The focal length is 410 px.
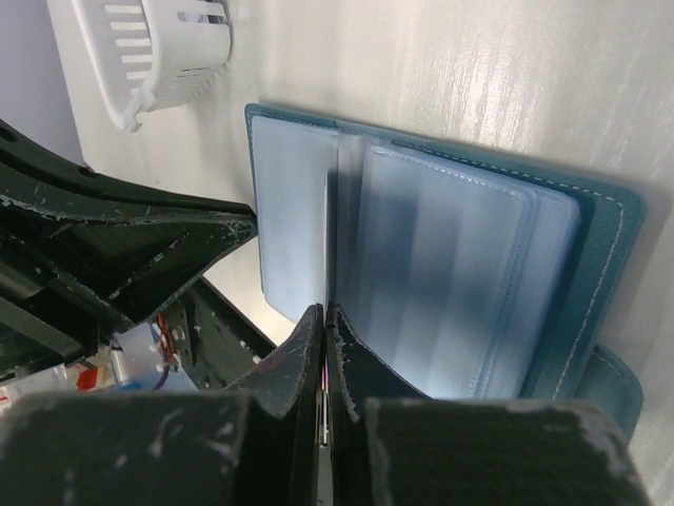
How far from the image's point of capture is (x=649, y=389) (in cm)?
9.9

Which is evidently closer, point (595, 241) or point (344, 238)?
point (595, 241)

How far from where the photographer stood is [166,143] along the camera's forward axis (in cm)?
30.0

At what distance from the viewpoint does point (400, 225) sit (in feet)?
0.444

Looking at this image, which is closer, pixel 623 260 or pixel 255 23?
pixel 623 260

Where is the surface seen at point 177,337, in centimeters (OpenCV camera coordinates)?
(-15.1, 7.7, 38.9)

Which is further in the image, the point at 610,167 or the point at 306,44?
the point at 306,44

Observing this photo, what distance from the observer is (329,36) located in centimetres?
14.8

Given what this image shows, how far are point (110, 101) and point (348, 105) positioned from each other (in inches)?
6.52

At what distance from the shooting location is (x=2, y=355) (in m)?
0.183

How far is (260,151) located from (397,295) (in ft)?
0.300

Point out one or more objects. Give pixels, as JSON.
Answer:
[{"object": "stacked clear sleeves", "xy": [442, 274]}]

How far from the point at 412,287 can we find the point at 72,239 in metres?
0.146

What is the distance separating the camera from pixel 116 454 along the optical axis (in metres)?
0.031

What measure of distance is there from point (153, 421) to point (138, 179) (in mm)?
396

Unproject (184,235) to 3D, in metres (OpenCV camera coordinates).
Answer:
(-0.074, -0.010, 0.201)

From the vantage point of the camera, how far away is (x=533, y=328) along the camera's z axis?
0.110 metres

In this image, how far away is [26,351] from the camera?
0.604ft
